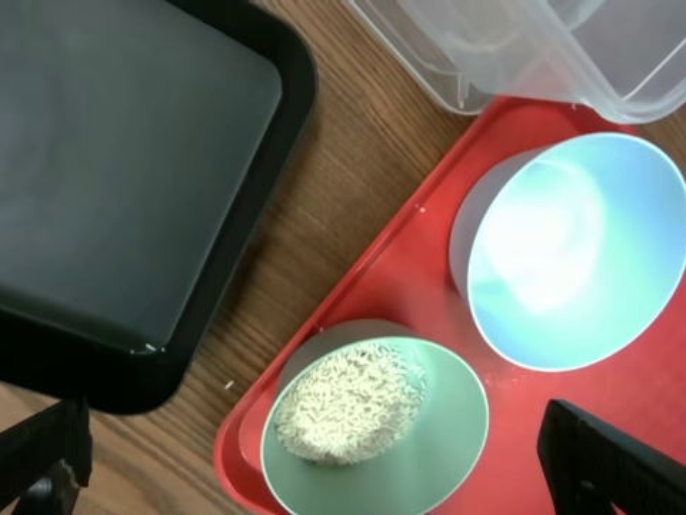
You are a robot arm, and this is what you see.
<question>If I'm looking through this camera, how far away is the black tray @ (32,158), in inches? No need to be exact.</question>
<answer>approximately 8 in</answer>
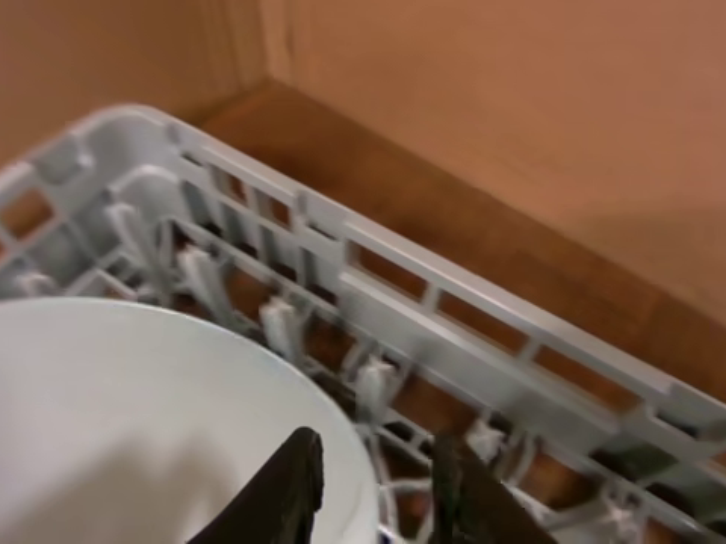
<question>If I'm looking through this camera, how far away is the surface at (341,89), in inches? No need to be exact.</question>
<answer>approximately 17 in</answer>
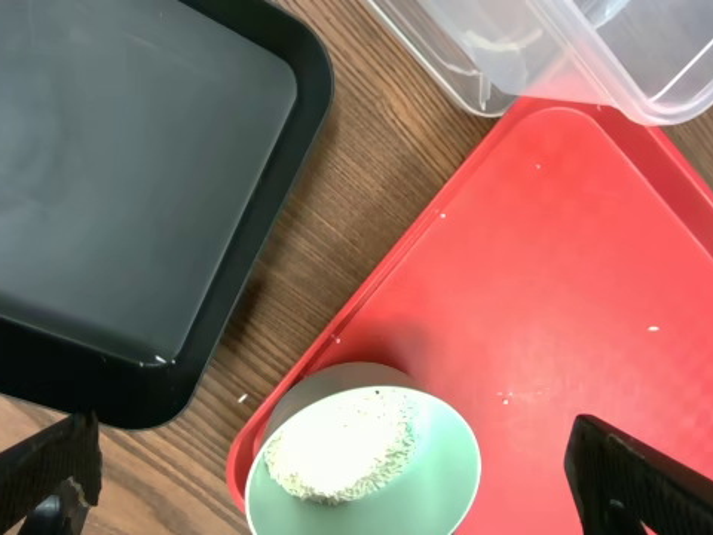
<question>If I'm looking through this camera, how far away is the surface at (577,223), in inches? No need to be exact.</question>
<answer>approximately 11 in</answer>
